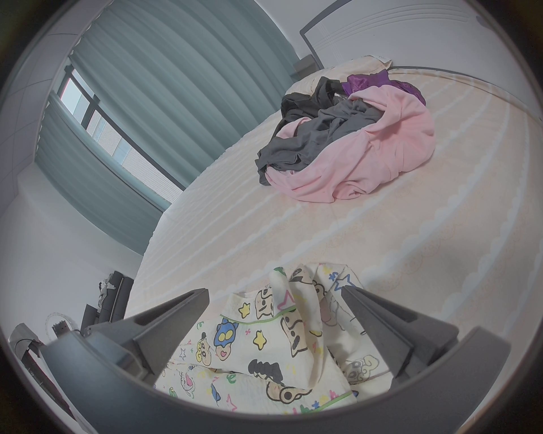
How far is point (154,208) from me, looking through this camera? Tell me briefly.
1534mm or so.
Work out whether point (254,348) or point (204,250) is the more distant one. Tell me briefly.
Point (204,250) is deeper.
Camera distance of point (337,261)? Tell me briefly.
The camera is 162mm from point (337,261).
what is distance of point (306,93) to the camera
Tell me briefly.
Looks like 633mm.
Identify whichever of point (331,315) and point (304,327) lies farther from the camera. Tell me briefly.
point (331,315)
